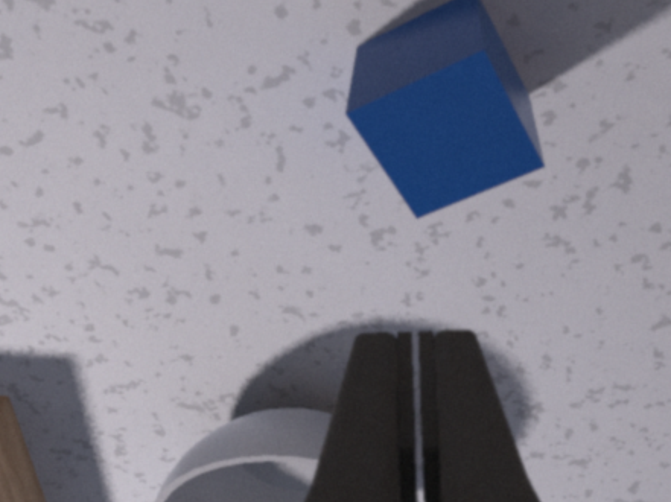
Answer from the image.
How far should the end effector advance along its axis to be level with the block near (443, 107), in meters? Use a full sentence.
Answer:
The fingertips would come level with the block near (443, 107) after a forward move of 0.075 meters.
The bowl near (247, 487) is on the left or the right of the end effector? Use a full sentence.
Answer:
The side of the gripper that the bowl near (247, 487) is on is the left.
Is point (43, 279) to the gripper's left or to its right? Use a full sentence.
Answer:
To bring the tool in line with point (43, 279), nudge it left.
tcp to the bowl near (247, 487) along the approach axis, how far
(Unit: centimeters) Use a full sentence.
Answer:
The bowl near (247, 487) lies ahead of the gripper tips, along the gripper axis, by 10.9 centimeters.
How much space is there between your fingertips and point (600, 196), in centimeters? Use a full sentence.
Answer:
Point (600, 196) is located 13.4 centimeters from the end effector's fingertips.
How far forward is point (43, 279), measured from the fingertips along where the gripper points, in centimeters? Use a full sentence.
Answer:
For the fingertips to be even with point (43, 279), the arm must advance 11.6 centimeters.
